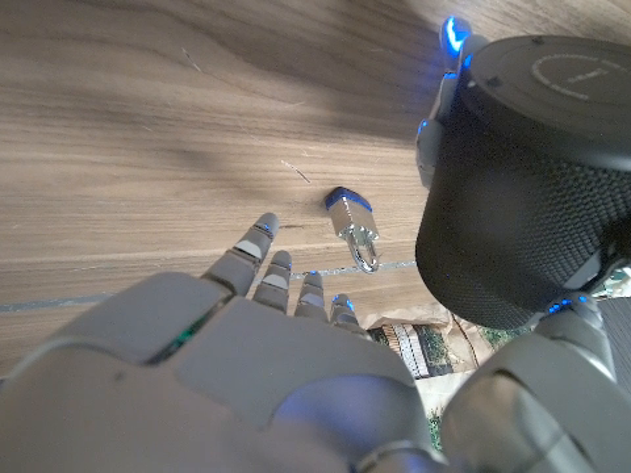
How long would a straight line from the tissue box at 422,344 to the spot at pixel 391,112 be?
623 mm

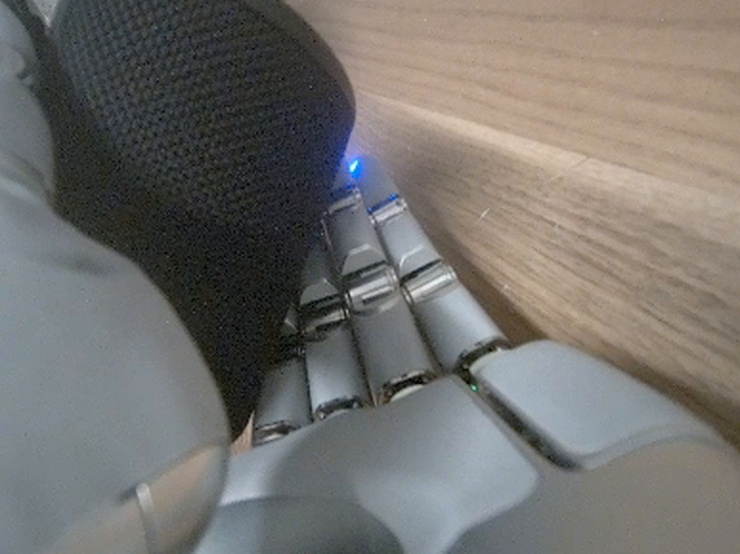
How long would a straight line from the spot at pixel 92,163 to the spot at pixel 408,20 be?
210 mm

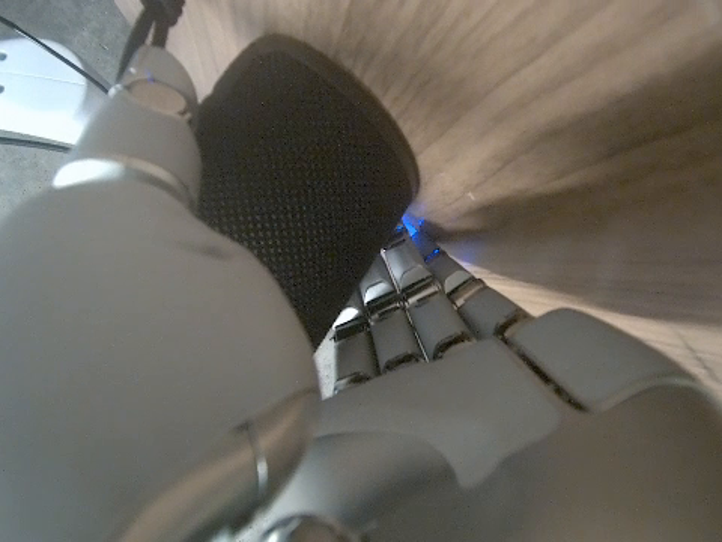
How long would a straight line from the spot at pixel 244,112 to the spot at pixel 340,74 be?
28 mm

